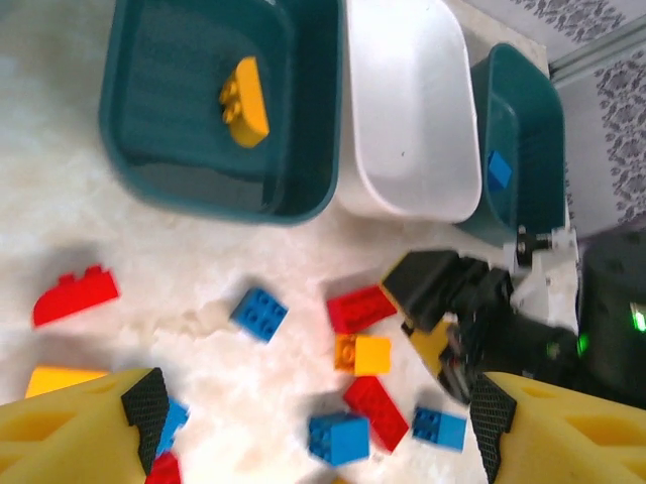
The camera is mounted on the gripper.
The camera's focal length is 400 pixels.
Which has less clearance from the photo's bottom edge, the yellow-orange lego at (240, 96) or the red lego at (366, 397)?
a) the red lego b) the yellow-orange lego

a

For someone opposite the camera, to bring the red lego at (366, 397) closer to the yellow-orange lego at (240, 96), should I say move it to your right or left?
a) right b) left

a

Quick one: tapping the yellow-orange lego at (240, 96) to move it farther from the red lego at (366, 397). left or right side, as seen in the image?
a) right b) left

a

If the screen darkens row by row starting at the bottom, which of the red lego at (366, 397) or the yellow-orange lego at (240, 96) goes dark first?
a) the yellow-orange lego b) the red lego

b

